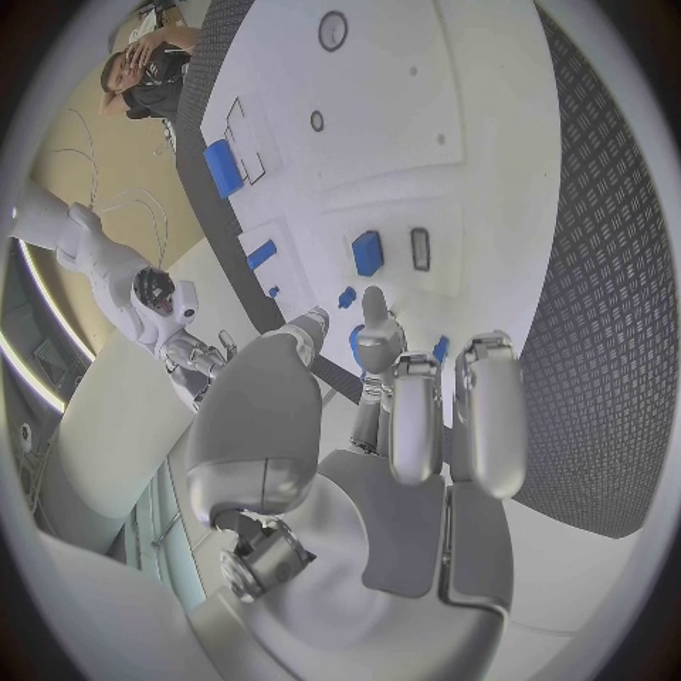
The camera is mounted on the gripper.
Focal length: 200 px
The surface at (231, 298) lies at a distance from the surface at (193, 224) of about 0.57 meters.
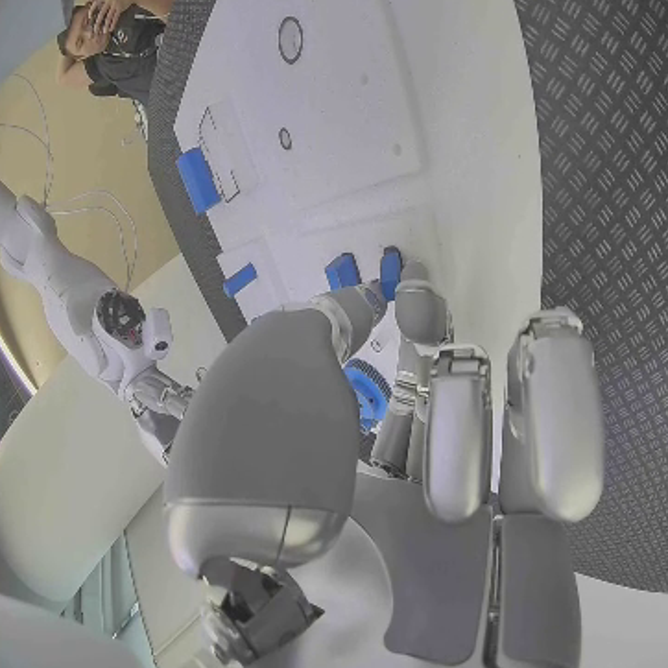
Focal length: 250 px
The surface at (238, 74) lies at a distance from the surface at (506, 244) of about 0.20 meters.
